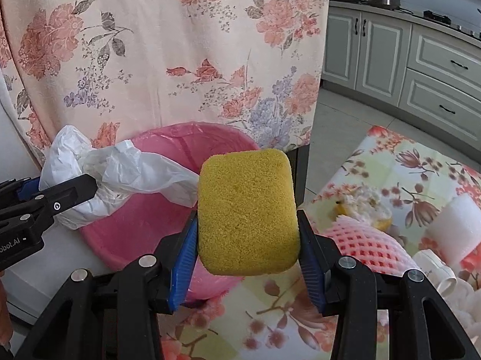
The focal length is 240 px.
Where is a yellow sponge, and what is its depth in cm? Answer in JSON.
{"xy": [247, 213], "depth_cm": 10.8}
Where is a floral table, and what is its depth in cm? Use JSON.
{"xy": [284, 347], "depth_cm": 17.4}
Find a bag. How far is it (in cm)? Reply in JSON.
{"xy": [123, 174], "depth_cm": 12.9}
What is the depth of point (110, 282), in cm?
6.6
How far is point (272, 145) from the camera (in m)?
0.606
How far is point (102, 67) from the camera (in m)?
0.276
